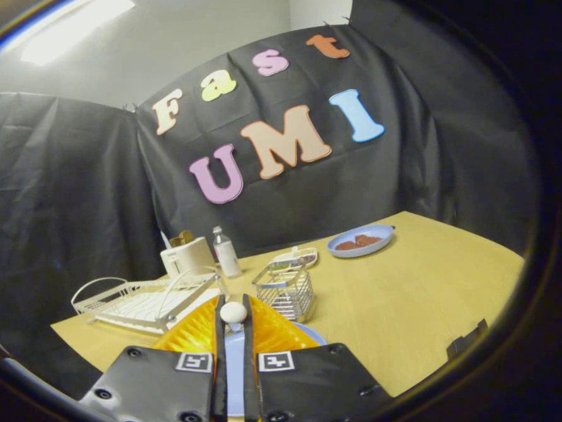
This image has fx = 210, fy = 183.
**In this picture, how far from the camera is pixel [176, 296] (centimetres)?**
49.6

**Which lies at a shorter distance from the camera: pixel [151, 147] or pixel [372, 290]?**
pixel [372, 290]

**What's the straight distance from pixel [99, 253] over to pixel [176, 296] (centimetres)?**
60.4

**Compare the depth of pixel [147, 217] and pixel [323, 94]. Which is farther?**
pixel [147, 217]

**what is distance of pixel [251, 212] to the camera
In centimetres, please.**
102.5

